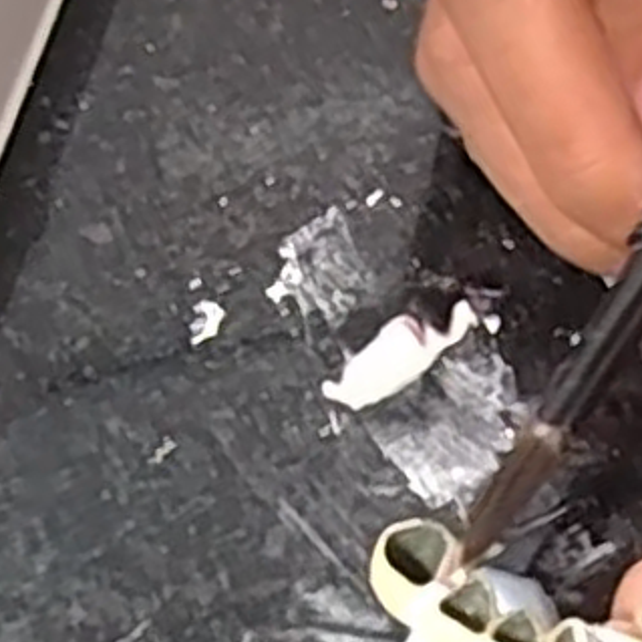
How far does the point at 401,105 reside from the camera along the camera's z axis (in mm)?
200

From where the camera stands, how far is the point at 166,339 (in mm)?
177

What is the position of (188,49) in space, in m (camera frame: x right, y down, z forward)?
(-0.022, -0.045, 0.208)

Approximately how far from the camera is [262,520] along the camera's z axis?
0.162 meters

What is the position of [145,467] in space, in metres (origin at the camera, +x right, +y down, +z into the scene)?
(-0.022, 0.018, 0.167)

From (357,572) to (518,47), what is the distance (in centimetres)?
6.6

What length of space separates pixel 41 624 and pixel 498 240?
80 mm

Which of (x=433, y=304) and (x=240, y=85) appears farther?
(x=240, y=85)

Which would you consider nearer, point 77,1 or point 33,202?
point 33,202

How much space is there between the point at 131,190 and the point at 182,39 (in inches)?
1.28

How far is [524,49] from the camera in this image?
5.66 inches

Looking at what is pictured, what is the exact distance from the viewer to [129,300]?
0.181 metres

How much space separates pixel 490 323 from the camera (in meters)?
0.178

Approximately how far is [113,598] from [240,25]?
0.099 meters

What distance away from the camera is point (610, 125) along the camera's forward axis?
0.143 m

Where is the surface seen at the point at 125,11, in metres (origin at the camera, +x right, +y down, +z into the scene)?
(-0.033, -0.052, 0.212)

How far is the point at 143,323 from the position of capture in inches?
7.05

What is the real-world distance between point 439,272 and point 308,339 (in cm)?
2.2

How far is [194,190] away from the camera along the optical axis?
0.191m

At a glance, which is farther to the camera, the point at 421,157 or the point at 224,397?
the point at 421,157
